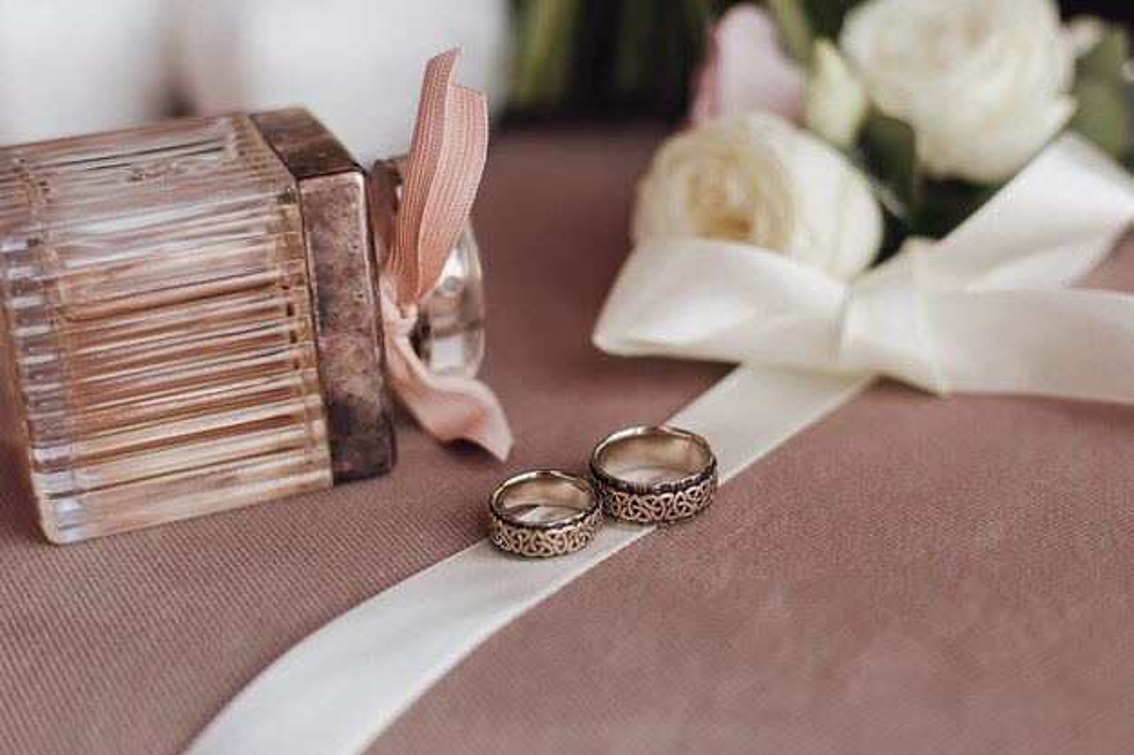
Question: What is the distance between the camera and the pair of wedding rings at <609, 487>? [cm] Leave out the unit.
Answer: 36.5

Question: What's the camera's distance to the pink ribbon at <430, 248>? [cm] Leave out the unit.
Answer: 37.2

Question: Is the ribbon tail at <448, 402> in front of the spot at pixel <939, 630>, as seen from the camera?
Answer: No.

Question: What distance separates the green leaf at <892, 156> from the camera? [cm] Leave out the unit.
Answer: 43.9

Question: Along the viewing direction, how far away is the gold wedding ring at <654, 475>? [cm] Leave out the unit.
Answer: 38.7

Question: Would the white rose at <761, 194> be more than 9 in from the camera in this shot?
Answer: Yes.

